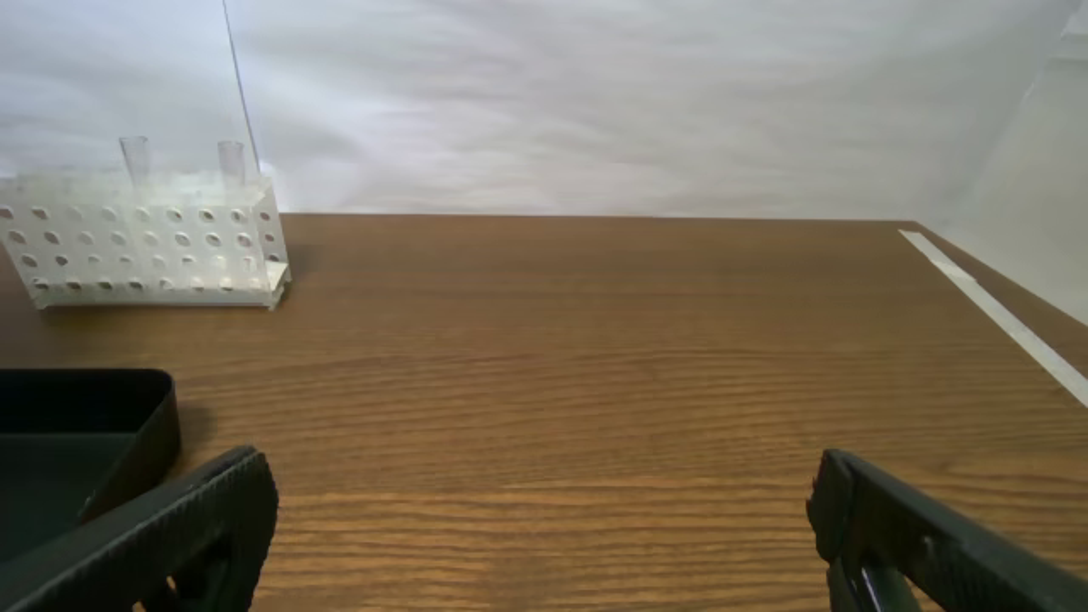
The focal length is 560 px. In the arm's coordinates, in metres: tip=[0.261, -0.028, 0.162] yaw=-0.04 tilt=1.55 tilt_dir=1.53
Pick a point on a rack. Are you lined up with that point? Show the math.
Rack: pixel (152, 250)
Going straight down, the gripper lands: below the image
Offset right in the image ~ -0.295 m
Offset up in the image ~ 0.305 m
Image right, in the arm's axes = (cos(yaw), sin(yaw)) = (cos(-0.04), sin(-0.04)) = (0.999, -0.040)
Image up, in the arm's axes = (-sin(yaw), cos(yaw)) = (0.040, 0.999)
Move = offset right * image right + offset up * image up = -0.295 * (0.999, -0.040) + 0.305 * (0.040, 0.999) = (-0.283, 0.316) m
Target = tip + move = (0.261, -0.028) + (-0.283, 0.316) = (-0.022, 0.288) m
Distance to move = sqrt((-0.283)**2 + 0.316**2) = 0.424 m
Lined up (within 0.02 m)? 0.424 >= 0.02, so no
